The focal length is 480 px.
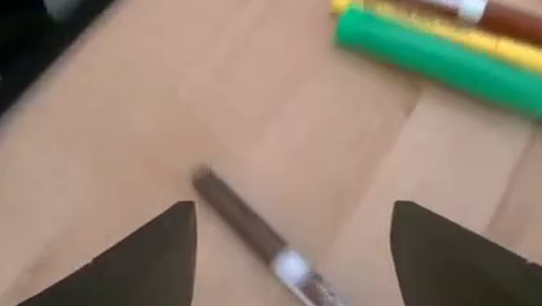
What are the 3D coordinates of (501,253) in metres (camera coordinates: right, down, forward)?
(0.038, 0.017, 0.081)

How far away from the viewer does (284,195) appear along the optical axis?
0.625ft

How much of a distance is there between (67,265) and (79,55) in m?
0.098

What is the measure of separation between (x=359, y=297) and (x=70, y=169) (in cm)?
12.6

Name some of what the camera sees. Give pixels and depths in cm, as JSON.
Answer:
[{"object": "brown marker", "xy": [302, 281], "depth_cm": 17.0}, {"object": "green marker", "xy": [479, 80], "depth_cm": 19.9}]

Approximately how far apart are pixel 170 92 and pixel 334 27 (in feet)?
0.269

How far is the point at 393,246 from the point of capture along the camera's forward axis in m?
0.108

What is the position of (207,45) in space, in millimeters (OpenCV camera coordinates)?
(-30, -50, 221)

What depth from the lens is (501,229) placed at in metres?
0.184

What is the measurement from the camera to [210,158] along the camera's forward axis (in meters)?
0.197

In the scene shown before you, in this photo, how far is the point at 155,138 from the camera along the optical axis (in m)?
0.202

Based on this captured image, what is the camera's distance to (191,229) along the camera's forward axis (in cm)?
9.2

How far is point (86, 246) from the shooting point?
0.183 m

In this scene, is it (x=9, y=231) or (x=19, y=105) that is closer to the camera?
(x=9, y=231)

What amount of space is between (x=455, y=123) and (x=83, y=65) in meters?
0.167

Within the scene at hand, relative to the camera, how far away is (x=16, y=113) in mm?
207

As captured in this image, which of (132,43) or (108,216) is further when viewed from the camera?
(132,43)

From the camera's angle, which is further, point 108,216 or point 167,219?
point 108,216
